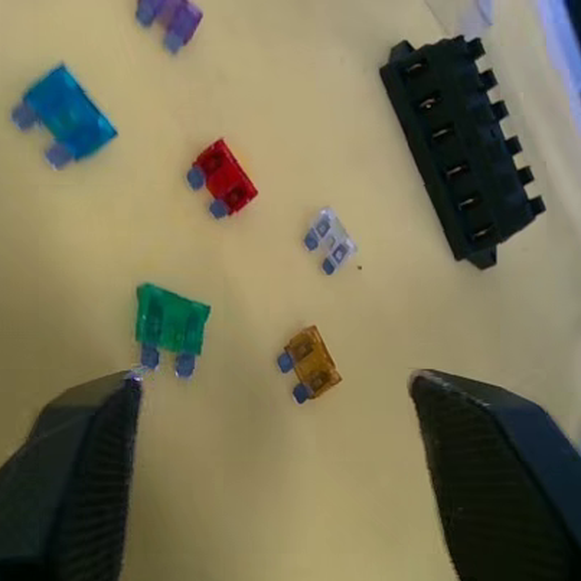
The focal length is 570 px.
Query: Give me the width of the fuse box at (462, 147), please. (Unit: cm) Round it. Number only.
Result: 4
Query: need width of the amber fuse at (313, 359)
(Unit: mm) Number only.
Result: 12
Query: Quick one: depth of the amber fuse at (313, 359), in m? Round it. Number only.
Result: 0.16
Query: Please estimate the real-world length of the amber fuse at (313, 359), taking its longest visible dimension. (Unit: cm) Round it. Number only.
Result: 2
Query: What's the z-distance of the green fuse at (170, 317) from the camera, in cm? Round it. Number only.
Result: 13
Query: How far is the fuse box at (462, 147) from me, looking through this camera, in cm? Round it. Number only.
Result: 24
